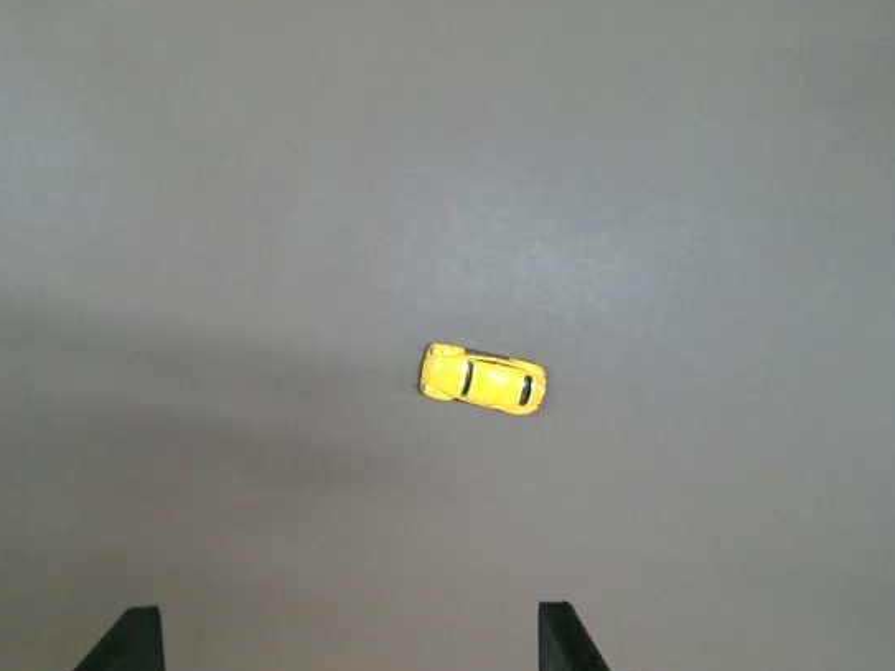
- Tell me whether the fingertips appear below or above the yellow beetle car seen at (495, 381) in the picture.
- Below.
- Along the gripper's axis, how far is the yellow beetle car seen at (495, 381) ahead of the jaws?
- Approximately 35.9 cm.
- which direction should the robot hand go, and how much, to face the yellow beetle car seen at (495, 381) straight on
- 9.6 cm right, 1.7 cm up.
